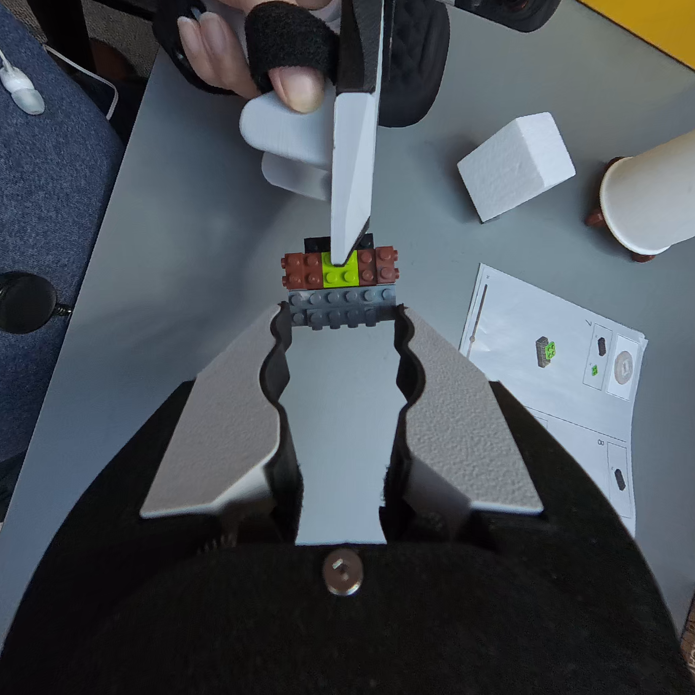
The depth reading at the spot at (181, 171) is 8.4 inches.
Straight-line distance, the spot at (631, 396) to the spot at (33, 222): 17.6 inches.
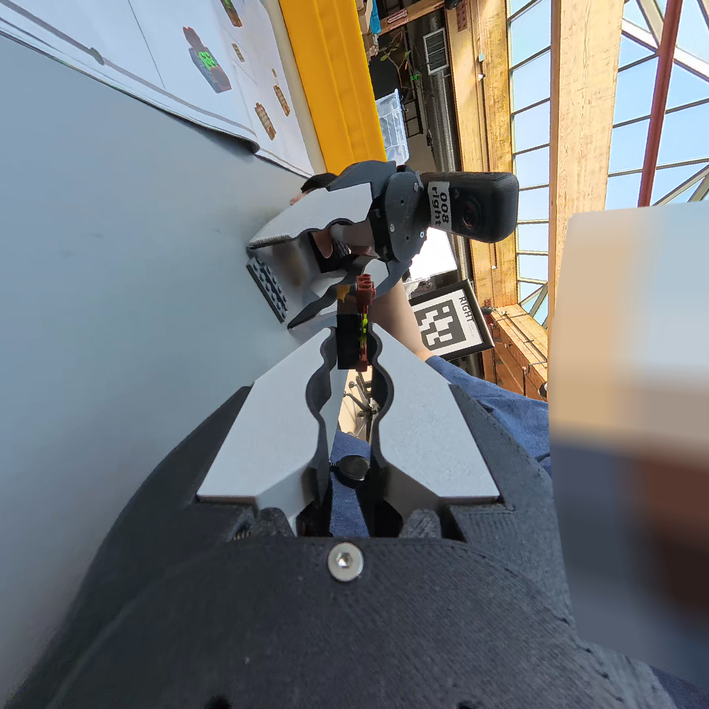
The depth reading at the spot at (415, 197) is 10.0 inches.
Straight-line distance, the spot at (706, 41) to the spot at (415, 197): 296.9 inches.
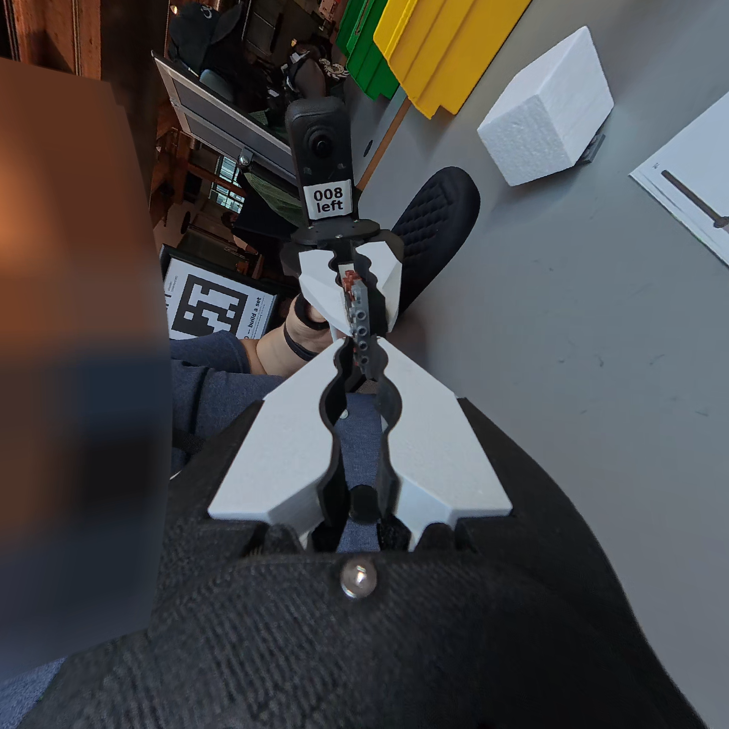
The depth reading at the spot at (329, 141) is 8.7 inches.
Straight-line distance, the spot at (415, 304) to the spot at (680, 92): 8.5 inches.
